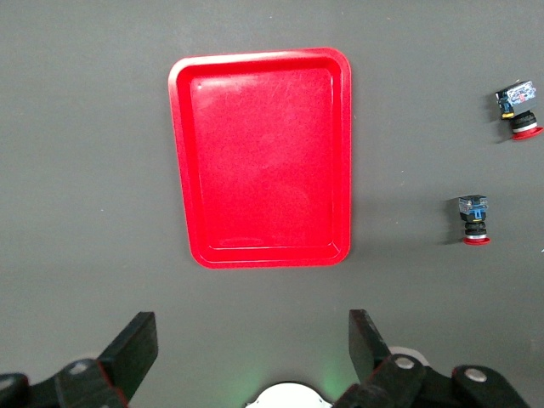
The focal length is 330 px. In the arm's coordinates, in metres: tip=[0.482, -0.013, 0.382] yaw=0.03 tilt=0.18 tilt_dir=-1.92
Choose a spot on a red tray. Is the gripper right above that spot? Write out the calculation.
Red tray: at (262, 156)
Spot straight below the gripper: (283, 186)
Error right in the image ≈ -0.034 m
Error up in the image ≈ 0.049 m
Image right, in the arm's axes = (cos(yaw), sin(yaw)) = (cos(0.03), sin(0.03)) = (1.000, 0.030)
Image up, in the arm's axes = (-sin(yaw), cos(yaw)) = (-0.030, 1.000)
Move = error right × image right + error up × image up = -0.034 × (1.000, 0.030) + 0.049 × (-0.030, 1.000) = (-0.035, 0.048) m
Target = tip + move = (0.482, -0.013) + (-0.035, 0.048) = (0.447, 0.035) m
Length of the move = √((-0.035)² + 0.048²) = 0.059 m
Lined up (within 0.02 m)? 0.059 ≥ 0.02, so no
